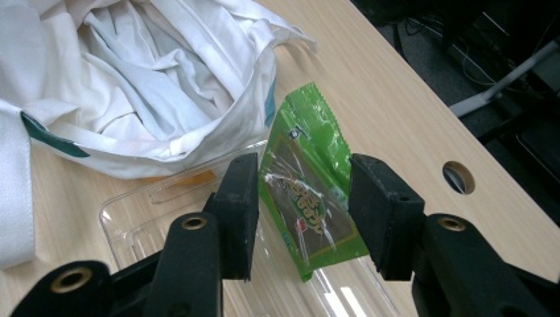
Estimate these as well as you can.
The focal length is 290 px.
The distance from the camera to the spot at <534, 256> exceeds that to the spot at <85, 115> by 0.058 m.
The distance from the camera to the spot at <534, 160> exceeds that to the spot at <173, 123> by 0.498 m.
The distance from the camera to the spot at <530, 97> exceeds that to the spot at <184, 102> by 1.250 m.
